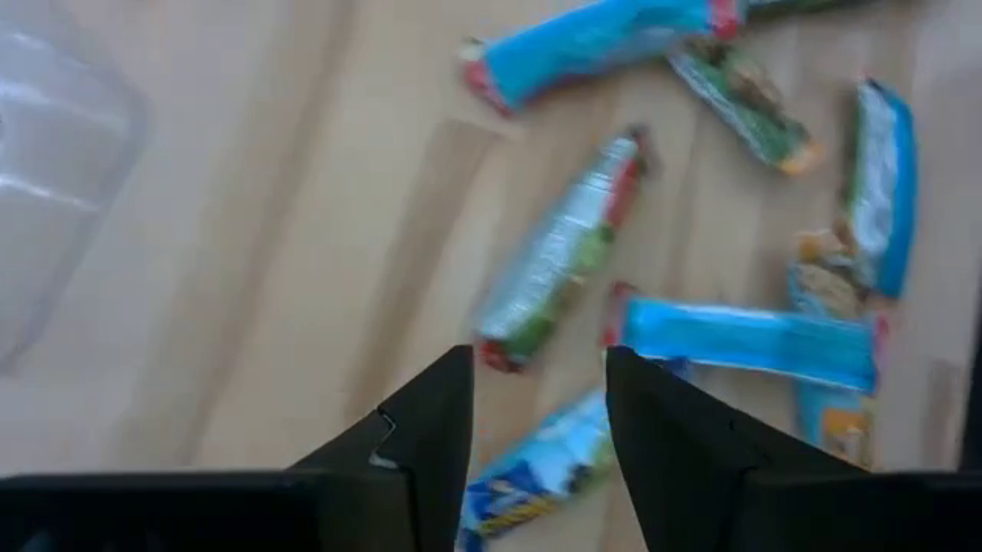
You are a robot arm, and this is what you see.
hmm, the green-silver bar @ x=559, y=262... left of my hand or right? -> right
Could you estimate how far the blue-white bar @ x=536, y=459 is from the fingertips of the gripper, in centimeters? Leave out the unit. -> 11.7
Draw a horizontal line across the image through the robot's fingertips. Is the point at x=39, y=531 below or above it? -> below
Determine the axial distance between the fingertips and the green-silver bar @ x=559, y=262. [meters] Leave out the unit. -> 0.110
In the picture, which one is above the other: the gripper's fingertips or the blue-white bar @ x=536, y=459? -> the gripper's fingertips
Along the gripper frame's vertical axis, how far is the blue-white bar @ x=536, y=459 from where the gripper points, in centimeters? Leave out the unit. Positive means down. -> 8.9
